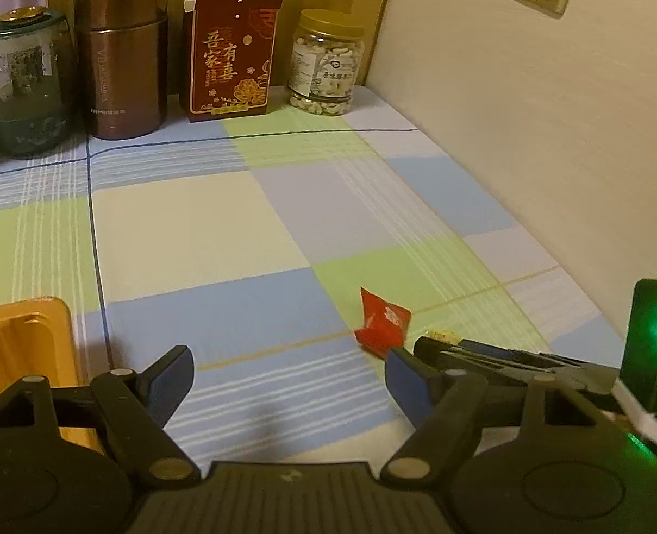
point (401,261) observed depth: 0.375 m
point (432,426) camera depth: 0.076 m
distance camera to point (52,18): 0.298 m
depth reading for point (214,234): 0.348 m
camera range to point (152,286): 0.294 m
